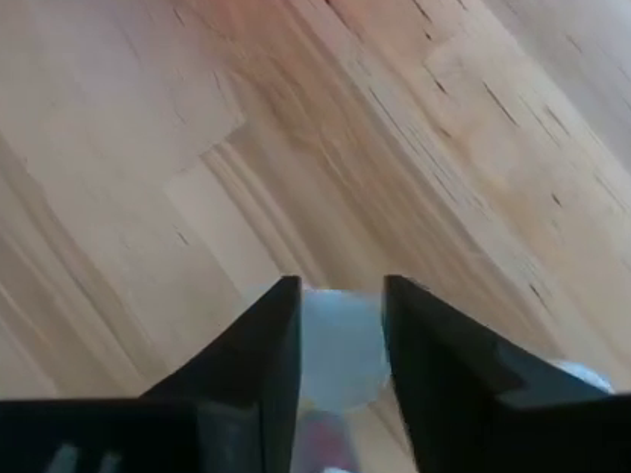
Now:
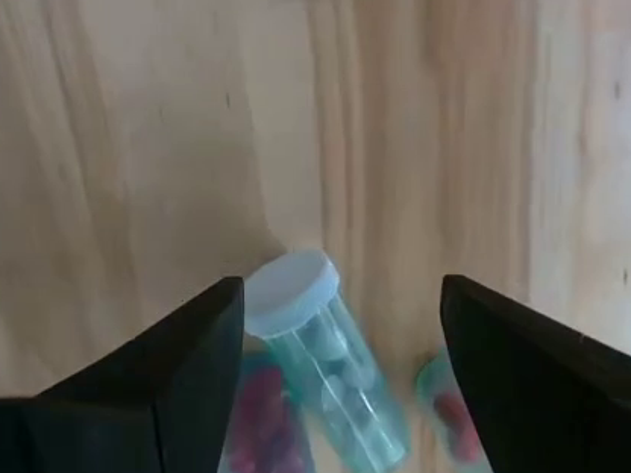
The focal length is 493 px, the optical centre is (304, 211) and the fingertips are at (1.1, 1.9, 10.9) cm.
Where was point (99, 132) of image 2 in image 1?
[117, 309]
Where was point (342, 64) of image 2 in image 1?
[243, 180]
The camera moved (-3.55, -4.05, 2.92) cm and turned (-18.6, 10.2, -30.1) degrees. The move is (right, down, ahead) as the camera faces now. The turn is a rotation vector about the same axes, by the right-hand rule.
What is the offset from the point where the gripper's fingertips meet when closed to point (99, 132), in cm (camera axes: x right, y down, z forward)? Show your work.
Match in image 1: (117, 309)
Lens distortion: small
Without the rotation = (117, 309) rotated by (18.6, -10.2, 30.1) degrees = (22, 11)
Shift in y = 11 - 132 = -121 px
Pixels from centre = 11 - 211 = -200 px
Depth = (focal length * move down - pixels from centre * move ahead) / shift = (493 * (-4.05) - (-200) * 2.92) / (-121) = (-1996.65 - (-584)) / (-121) = -1412.65 / (-121) = 11.7 cm
Right of the camera = (x - centre x) * depth / focal length = (99 - 304) * 11.7 / 493 = -4.9 cm
Down from the camera = (y - centre y) * depth / focal length = (132 - 211) * 11.7 / 493 = -1.9 cm
From the fingertips = (right, down, depth) - fingertips = (-4.9, -1.9, 11.7) - (1.1, 1.9, 10.9) = (-6.0, -3.8, 0.8) cm
Between the fingers? no
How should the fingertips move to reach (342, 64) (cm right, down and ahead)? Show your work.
Match in image 1: (243, 180)
Lens distortion: small
Without the rotation = (243, 180) rotated by (18.6, -10.2, 30.1) degrees = (217, -43)
Shift in x = 217 - 342 = -125 px
Pixels from centre = 217 - 304 = -87 px
Depth = (focal length * move right - pixels from centre * move ahead) / shift = (493 * (-3.55) - (-87) * 2.92) / (-125) = (-1750.15 - (-254.04)) / (-125) = -1496.11 / (-125) = 12.0 cm
Right of the camera = (x - centre x) * depth / focal length = (342 - 304) * 12.0 / 493 = 0.9 cm
Down from the camera = (y - centre y) * depth / focal length = (64 - 211) * 12.0 / 493 = -3.6 cm
From the fingertips = (right, down, depth) - fingertips = (0.9, -3.6, 12.0) - (1.1, 1.9, 10.9) = (-0.2, -5.5, 1.1) cm
Between the fingers? no
